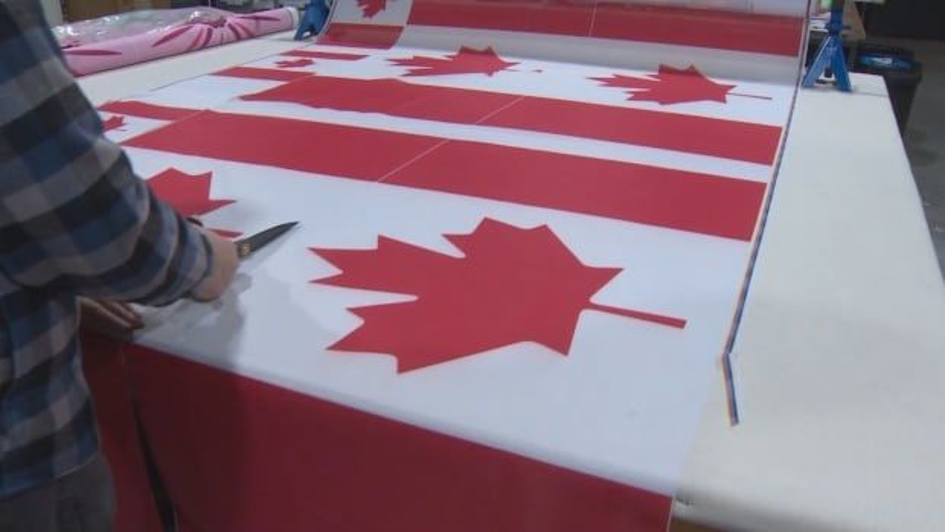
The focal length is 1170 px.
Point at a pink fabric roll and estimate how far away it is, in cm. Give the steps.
Position in the image: (176, 38)
Opposite edges: (66, 60), (297, 14)
Span in the image = sqrt((297 - 66)**2 + (60 - 14)**2) = 236 px
Real span ~ 77.2 cm
Distance = focal length * real span / span in the image = 1170 * 77.2 / 236 = 382.7 cm
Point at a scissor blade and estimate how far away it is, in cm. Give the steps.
Position in the image: (261, 240)
Opposite edges: (237, 252), (296, 221)
Span in the image = sqrt((296 - 237)**2 + (252 - 221)**2) = 67 px
Real span ~ 12.1 cm
Distance = focal length * real span / span in the image = 1170 * 12.1 / 67 = 211.3 cm
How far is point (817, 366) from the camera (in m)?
1.783
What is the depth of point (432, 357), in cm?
179.3
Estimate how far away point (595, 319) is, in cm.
189.2
